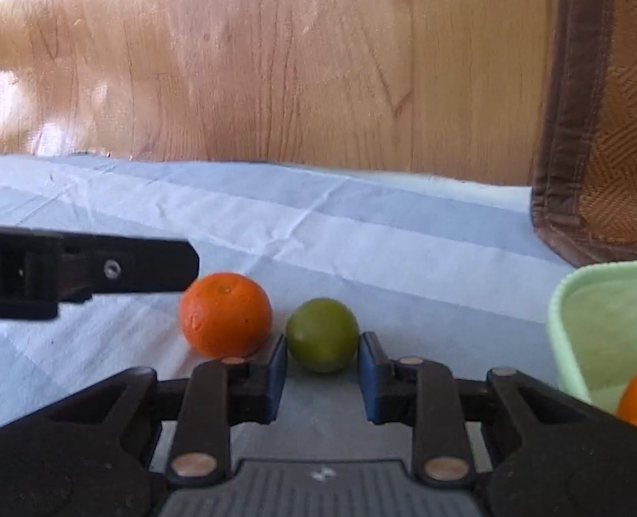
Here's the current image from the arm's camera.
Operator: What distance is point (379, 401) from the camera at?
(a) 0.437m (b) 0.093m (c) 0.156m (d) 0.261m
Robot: (b)
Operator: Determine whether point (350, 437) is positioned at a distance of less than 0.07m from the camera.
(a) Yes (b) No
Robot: (b)
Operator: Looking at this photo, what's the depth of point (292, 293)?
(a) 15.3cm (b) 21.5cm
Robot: (b)
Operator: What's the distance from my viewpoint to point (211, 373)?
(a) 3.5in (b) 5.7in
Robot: (a)
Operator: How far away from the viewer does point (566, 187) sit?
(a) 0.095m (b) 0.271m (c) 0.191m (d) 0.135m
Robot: (b)
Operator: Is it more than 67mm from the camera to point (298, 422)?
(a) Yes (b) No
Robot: (a)
